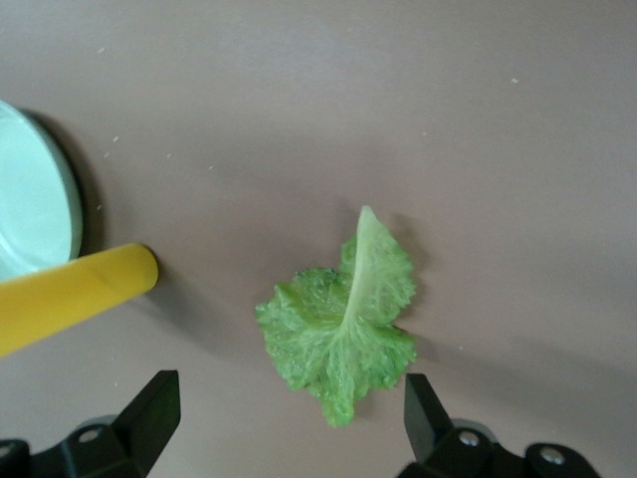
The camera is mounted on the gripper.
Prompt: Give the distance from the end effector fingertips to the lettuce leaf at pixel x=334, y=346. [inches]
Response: ~4.4 inches

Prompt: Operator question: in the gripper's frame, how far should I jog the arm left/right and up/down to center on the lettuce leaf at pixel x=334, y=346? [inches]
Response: 0.8 inches to the right / 1.1 inches down

